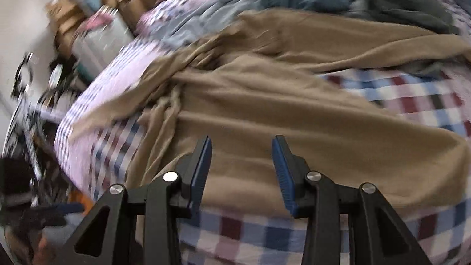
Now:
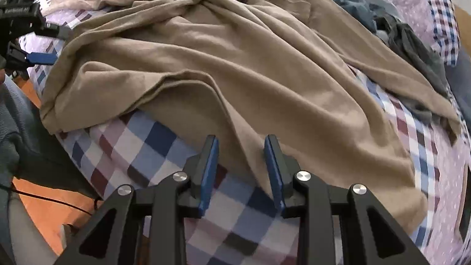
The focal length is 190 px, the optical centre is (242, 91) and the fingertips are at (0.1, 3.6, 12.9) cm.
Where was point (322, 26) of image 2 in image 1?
[295, 43]
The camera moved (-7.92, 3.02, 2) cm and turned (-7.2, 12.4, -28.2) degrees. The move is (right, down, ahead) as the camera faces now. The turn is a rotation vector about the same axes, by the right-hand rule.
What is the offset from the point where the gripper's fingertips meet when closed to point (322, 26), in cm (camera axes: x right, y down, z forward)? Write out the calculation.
Same point in image 1: (295, 43)
Lens distortion: too large to triangulate
Depth ≈ 30.0 cm
Right of the camera ≈ 14.3 cm
Down from the camera ≈ -11.5 cm
From the fingertips = (right, down, depth) − fingertips = (14.3, -11.5, 30.0) − (0.1, 3.6, 12.9) = (14.2, -15.1, 17.1) cm
Between the fingers? no
